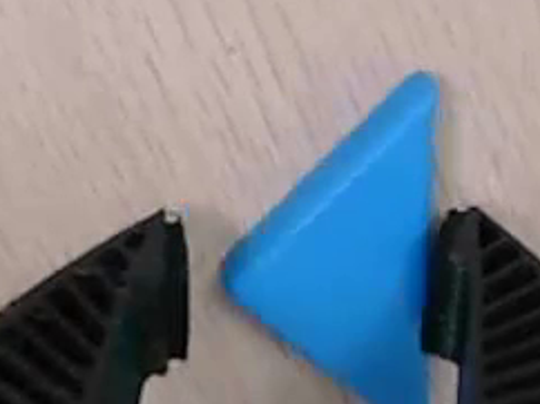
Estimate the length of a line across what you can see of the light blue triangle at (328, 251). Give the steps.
Physical size ≈ 2.5 cm
Edges: (231, 248), (427, 255)
Size in the image = √((427 - 231)² + (255 - 248)²) = 196 px
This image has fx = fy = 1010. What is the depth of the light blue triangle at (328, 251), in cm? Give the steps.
Distance = focal length × physical size / size in the image = 1010 × 2.5 / 196 = 12.9 cm
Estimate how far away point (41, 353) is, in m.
0.10
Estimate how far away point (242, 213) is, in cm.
12.8
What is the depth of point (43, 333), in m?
0.11
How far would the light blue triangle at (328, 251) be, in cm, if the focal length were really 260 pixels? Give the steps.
Distance = focal length × physical size / size in the image = 260 × 2.5 / 196 = 3.3 cm
